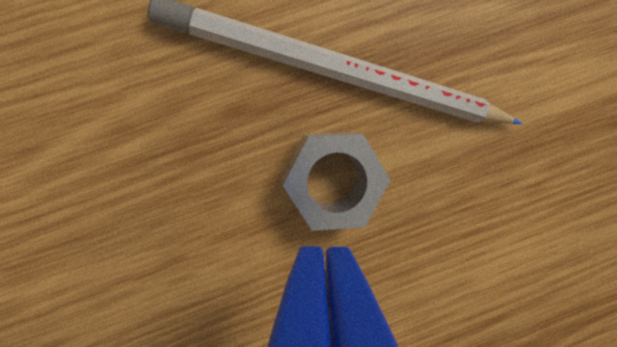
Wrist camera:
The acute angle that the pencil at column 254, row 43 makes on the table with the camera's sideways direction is 16 deg.
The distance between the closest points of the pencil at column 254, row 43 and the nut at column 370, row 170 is 0.016 meters.
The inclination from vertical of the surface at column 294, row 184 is 90 deg.
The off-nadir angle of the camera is 11 deg.
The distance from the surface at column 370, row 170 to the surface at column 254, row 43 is 0.058 meters.
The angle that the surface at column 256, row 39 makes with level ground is 0 deg.
